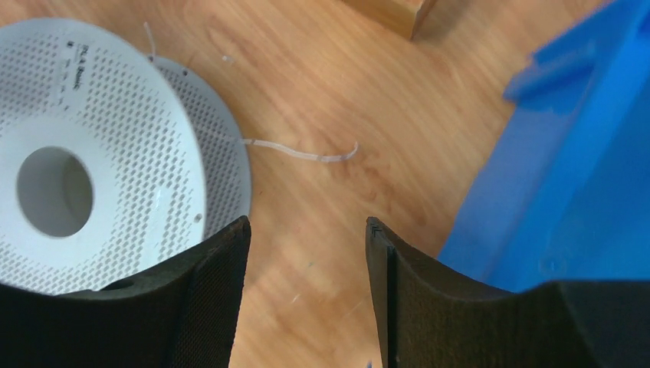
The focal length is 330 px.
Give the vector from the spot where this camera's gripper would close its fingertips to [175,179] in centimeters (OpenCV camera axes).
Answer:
(-7.3, -2.1, 2.9)

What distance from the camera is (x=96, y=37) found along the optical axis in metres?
0.180

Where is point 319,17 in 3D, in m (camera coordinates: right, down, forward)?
(-0.002, -0.112, 0.224)

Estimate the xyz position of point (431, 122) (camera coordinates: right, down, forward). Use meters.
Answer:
(0.072, -0.039, 0.216)

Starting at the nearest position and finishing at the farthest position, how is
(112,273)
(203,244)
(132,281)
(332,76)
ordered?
(132,281) < (203,244) < (112,273) < (332,76)

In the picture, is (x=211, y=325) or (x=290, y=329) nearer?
(x=211, y=325)

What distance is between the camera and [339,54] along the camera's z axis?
223 mm

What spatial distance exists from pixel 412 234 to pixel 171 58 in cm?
21.8

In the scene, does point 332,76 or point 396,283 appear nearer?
point 396,283

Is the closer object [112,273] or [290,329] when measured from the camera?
[112,273]

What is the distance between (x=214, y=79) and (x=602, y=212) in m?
0.270

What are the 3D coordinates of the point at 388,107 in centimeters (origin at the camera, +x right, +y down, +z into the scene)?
(4.4, -5.0, 22.0)

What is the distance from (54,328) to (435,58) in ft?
0.738

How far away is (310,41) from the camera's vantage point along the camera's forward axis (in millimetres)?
226

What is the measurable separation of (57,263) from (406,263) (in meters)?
0.213

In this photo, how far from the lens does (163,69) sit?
0.809 feet

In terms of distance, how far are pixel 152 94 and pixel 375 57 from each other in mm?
139

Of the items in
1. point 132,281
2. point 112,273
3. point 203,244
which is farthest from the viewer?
point 112,273

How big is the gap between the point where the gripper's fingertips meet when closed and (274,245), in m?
0.102

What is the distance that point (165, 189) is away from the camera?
180 millimetres

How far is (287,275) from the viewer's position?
0.242 m

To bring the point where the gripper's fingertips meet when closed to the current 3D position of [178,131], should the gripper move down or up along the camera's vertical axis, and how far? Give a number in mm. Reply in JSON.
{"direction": "up", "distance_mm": 47}

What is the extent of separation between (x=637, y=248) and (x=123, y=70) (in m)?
0.316

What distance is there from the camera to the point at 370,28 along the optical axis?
0.218 meters

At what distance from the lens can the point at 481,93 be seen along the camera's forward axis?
0.210 meters

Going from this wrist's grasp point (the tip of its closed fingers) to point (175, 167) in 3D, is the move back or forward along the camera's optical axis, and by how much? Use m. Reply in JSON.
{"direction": "forward", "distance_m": 0.029}

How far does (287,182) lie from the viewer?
0.777 feet
